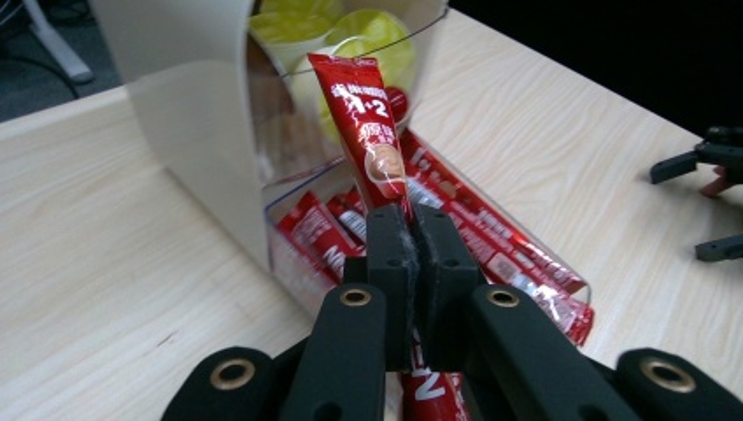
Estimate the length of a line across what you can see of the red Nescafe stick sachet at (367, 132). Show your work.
Real size: about 1.9 cm
Endpoints: (343, 142), (393, 123)
Size in the image = sqrt((393 - 343)^2 + (142 - 123)^2) = 53 px
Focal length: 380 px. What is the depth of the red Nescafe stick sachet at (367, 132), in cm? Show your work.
Distance from the camera = focal length * real size / size in the image = 380 * 1.9 / 53 = 13.6 cm
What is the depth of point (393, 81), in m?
0.19
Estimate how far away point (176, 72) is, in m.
0.18
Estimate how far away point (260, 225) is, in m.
0.21
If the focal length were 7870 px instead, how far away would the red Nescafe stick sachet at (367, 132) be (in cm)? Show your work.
Distance from the camera = focal length * real size / size in the image = 7870 * 1.9 / 53 = 282.1 cm
